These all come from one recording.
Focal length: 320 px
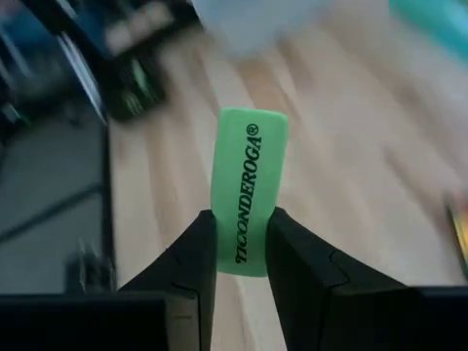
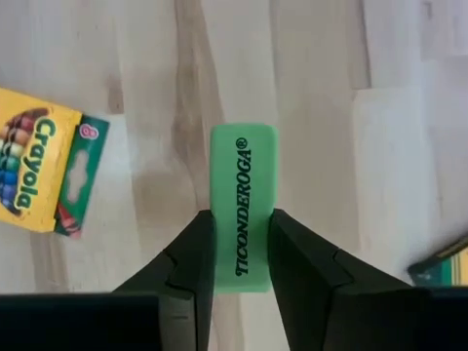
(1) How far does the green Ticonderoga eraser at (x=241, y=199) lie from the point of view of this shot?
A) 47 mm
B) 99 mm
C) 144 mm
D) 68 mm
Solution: B)
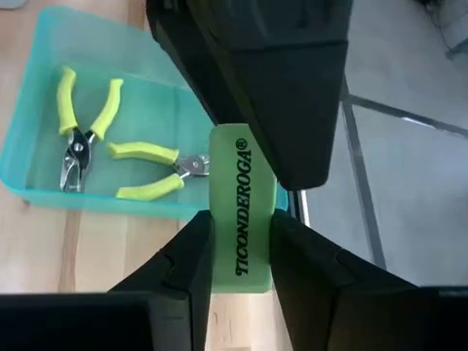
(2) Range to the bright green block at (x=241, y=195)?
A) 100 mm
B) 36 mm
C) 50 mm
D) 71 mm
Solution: A)
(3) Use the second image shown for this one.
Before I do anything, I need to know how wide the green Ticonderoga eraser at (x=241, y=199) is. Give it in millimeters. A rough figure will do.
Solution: 19 mm
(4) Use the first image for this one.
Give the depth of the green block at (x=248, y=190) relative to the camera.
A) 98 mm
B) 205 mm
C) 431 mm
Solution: A)
